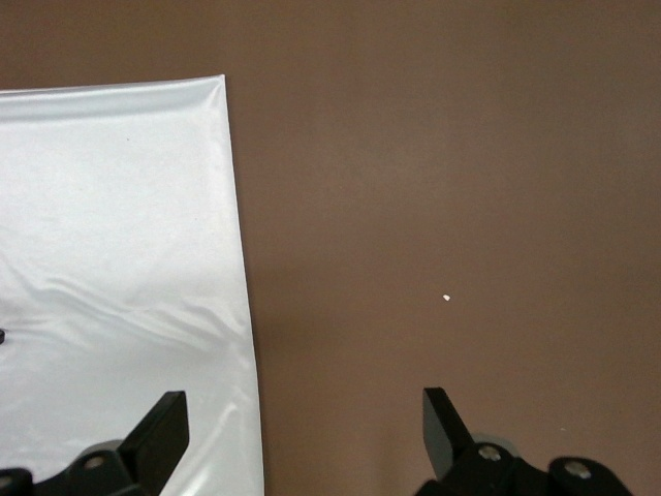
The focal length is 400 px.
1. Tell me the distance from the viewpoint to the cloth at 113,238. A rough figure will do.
It's about 0.58 meters away.
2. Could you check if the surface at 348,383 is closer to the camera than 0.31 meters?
no
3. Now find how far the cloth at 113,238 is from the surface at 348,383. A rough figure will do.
The distance is about 0.41 meters.
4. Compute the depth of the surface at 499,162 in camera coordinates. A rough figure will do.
0.59 meters or so.
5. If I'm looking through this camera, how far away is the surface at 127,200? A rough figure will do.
About 0.58 meters from the camera.
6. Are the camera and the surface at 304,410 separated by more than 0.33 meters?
yes
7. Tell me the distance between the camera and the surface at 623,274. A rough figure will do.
Somewhere near 0.61 meters.
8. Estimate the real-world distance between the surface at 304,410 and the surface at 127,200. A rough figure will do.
Close to 0.41 meters.
